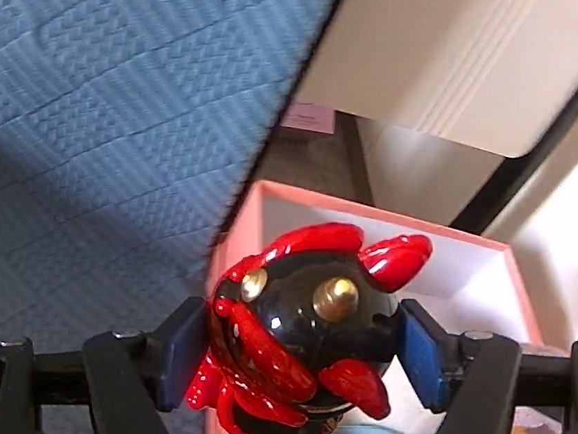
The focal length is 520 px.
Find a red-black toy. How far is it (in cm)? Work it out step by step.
Pixel: (305, 336)
Edges: (209, 308), (392, 356)
Size in the image = √((392 - 209)² + (356 - 308)²) = 189 px
Actual size ≈ 4.9 cm
Depth = focal length × actual size / size in the image = 520 × 4.9 / 189 = 13.5 cm
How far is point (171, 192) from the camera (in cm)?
45.7
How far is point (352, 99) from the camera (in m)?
0.472
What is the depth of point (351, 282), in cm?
12.8
